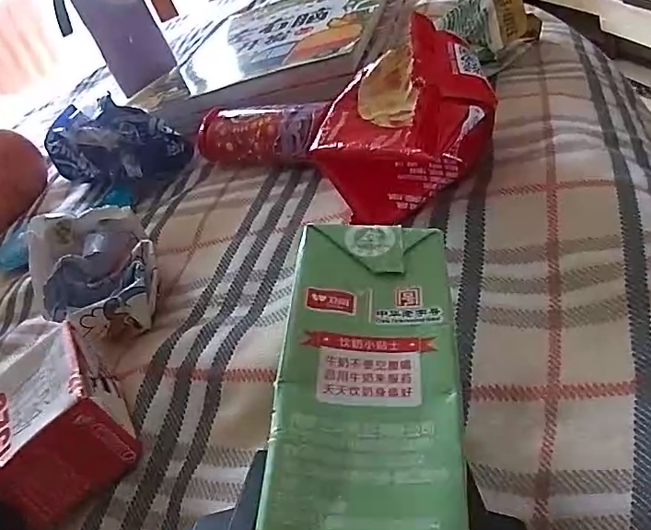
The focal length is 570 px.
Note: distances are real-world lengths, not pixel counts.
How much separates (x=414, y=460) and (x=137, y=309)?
0.153m

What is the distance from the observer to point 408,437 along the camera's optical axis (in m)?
0.088

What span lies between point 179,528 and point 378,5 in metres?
0.345

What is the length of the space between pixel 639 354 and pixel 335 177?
0.397ft

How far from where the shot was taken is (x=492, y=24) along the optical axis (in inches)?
11.16

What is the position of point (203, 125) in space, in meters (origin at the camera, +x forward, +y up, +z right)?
(0.301, 0.077, -0.067)

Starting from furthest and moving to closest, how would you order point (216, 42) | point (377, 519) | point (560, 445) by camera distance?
point (216, 42) → point (560, 445) → point (377, 519)

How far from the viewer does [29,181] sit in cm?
39.3

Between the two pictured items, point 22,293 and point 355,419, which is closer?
point 355,419

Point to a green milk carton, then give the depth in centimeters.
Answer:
(366,418), 9.0 centimeters

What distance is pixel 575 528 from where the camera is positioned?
109 millimetres

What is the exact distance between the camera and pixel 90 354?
0.585 feet

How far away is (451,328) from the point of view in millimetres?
106

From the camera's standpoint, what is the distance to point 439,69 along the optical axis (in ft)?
0.632

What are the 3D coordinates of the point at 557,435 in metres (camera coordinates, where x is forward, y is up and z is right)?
(0.129, -0.042, 0.058)

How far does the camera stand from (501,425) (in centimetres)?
13.8

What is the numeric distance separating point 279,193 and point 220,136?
56mm

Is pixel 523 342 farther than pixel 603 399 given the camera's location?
Yes
